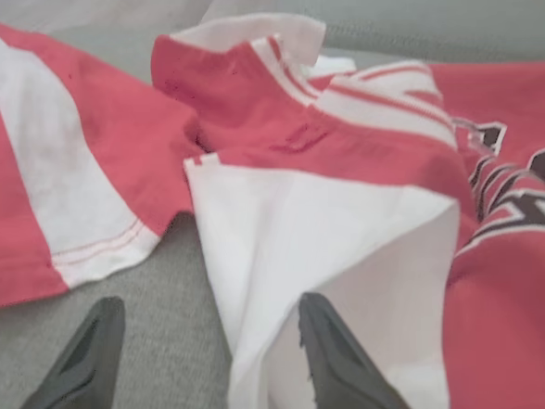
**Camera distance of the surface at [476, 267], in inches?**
6.2 in

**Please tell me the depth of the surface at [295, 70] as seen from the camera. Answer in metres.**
0.254 m

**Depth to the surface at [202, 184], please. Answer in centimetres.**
19.0 cm

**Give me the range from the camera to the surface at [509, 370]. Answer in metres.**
0.133 m

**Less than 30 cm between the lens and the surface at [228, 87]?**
Yes

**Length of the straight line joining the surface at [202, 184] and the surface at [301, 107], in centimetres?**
7.2 cm

